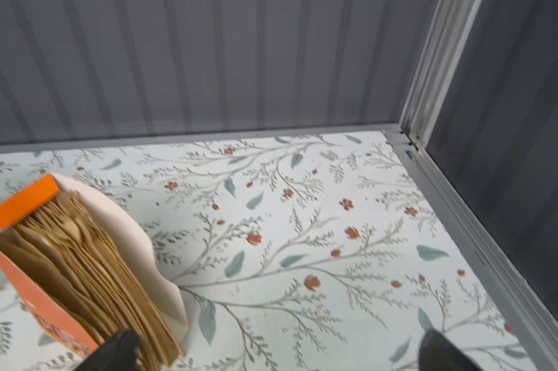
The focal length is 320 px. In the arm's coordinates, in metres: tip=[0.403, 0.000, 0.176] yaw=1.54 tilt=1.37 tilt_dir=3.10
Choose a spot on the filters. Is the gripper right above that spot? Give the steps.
Filters: pixel (89, 263)
Where the gripper would land: below the image
Gap right in the image ~ -0.119 m
Gap up in the image ~ 0.085 m
Image right, in the arm's axes = (cos(yaw), sin(yaw)) = (cos(1.54), sin(1.54)) = (0.031, 1.000)
Image up, in the arm's axes = (-sin(yaw), cos(yaw)) = (-1.000, 0.031)
Move = gap right * image right + gap up * image up = -0.119 * (0.031, 1.000) + 0.085 * (-1.000, 0.031) = (-0.089, -0.116) m
Goal = tip + move = (0.403, 0.000) + (-0.089, -0.116) = (0.314, -0.116) m
Distance to move = sqrt((-0.089)**2 + (-0.116)**2) = 0.146 m
Lined up (within 0.02 m)? 0.146 >= 0.02, so no
